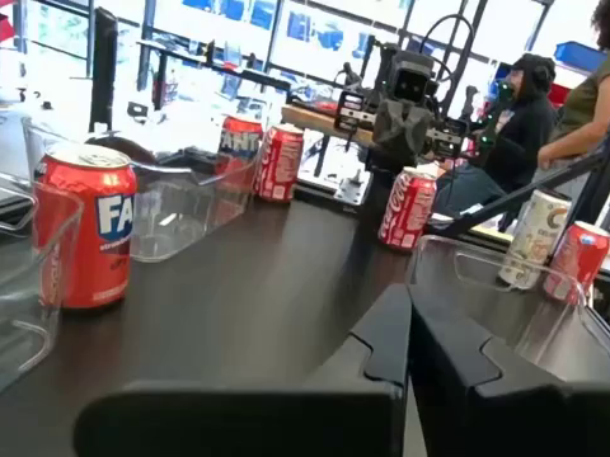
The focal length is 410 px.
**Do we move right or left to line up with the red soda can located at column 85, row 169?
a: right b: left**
b

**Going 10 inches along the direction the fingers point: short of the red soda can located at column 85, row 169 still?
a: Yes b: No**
b

